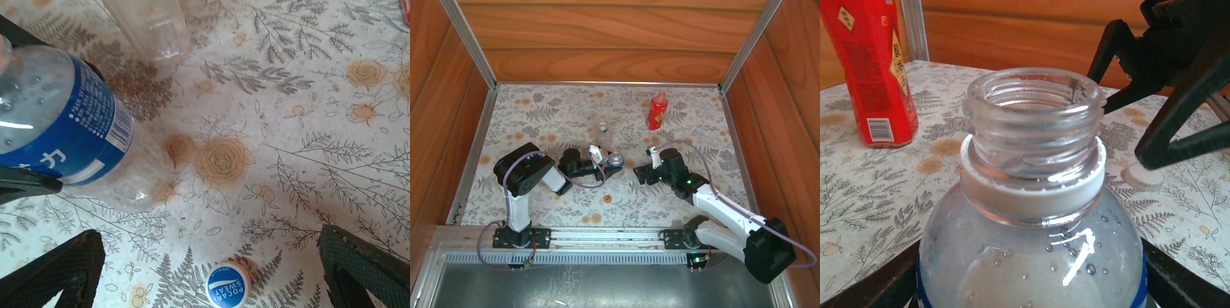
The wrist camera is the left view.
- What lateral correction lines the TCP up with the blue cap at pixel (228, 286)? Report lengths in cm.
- 1.3 cm to the right
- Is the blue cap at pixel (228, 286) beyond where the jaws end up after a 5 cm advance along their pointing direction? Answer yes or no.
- no
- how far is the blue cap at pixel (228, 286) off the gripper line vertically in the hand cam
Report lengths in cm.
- 7.7 cm down
